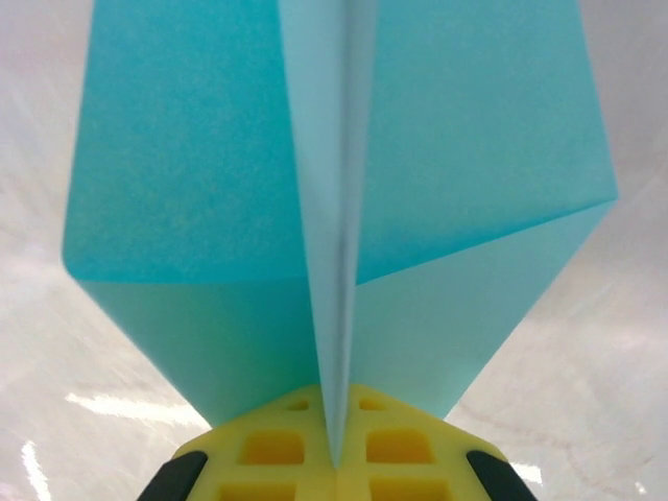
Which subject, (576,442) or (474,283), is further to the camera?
(576,442)

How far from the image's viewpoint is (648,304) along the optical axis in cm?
10.6

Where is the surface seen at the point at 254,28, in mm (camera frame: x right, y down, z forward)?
(-17, -50, 91)

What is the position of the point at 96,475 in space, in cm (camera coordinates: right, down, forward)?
(-8.9, 8.5, 15.5)

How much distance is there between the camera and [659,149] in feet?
0.303

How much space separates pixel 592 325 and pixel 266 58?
107mm

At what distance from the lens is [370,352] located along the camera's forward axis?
91 millimetres

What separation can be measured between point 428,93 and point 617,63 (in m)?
0.041

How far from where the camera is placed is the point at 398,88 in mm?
89

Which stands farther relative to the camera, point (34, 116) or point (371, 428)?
point (34, 116)

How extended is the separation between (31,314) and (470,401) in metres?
0.141

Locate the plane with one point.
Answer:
(209, 157)

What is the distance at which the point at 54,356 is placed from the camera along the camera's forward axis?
0.446 feet

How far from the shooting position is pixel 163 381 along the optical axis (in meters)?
0.134

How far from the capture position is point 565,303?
0.108m

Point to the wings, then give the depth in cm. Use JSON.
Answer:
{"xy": [480, 136], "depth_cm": 9.0}

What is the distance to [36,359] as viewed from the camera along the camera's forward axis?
0.451 feet

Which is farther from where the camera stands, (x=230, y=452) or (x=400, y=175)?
(x=400, y=175)

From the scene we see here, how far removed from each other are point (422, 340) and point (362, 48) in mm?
67
